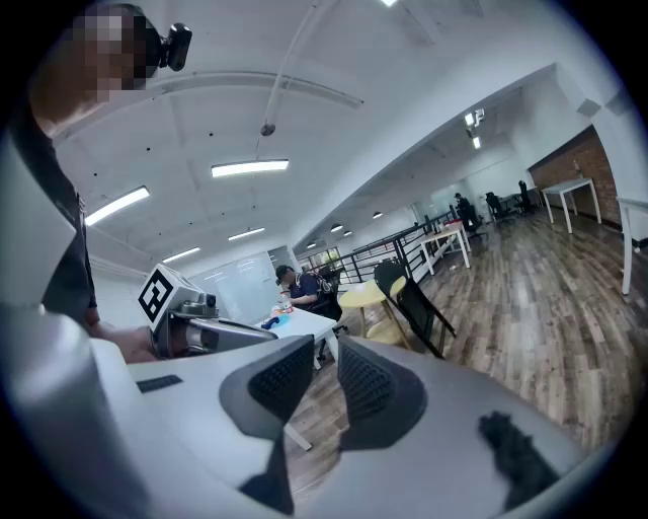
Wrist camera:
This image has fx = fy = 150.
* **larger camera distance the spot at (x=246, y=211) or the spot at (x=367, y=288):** spot at (x=246, y=211)
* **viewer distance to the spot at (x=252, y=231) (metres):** 4.58
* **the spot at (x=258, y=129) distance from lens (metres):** 2.09
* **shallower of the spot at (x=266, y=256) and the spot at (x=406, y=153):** spot at (x=406, y=153)
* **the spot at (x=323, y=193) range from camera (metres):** 3.74
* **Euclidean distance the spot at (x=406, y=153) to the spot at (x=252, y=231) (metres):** 4.57
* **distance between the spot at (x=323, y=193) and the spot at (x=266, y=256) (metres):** 3.36
